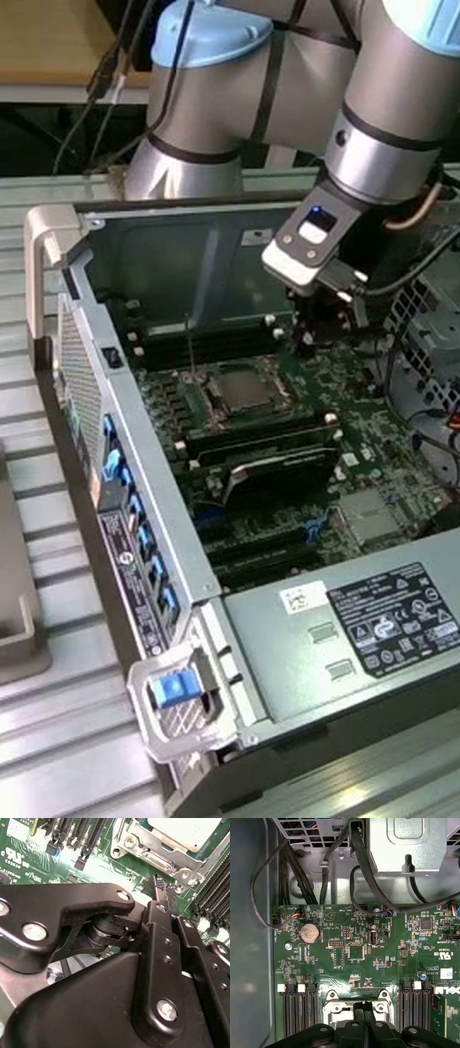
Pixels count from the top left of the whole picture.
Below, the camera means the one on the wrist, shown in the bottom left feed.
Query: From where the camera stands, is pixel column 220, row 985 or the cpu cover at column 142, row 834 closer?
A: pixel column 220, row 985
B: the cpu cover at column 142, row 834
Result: A
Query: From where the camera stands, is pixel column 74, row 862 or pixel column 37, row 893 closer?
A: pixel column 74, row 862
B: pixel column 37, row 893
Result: B
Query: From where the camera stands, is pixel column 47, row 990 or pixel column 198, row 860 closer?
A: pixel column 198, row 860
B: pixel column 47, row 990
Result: B
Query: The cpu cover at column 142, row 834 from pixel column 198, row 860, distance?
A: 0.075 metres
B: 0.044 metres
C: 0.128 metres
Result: B
